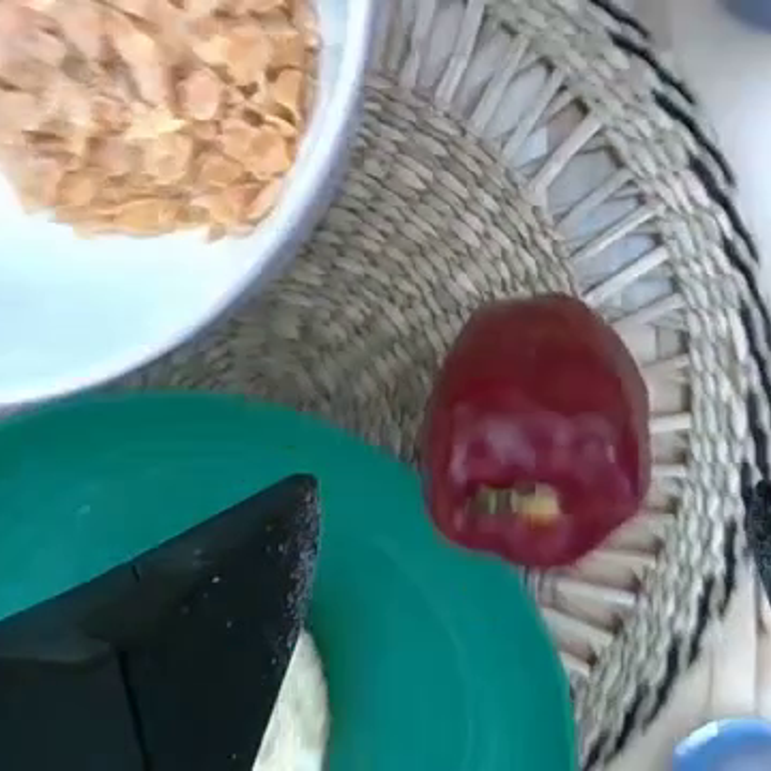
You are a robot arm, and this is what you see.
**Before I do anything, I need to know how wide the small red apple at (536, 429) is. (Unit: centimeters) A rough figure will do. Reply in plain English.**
The physical width of the small red apple at (536, 429) comes out to 6 centimeters.

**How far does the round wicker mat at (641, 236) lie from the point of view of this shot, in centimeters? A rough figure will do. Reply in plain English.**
Along the camera's viewing axis, the round wicker mat at (641, 236) is 24 centimeters out.

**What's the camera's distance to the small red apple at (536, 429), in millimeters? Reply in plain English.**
Looking through the camera, the small red apple at (536, 429) is about 165 millimeters away.

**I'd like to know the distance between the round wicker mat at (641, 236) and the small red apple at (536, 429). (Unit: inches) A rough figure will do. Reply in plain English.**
The round wicker mat at (641, 236) and the small red apple at (536, 429) sit about 4 inches from each other.

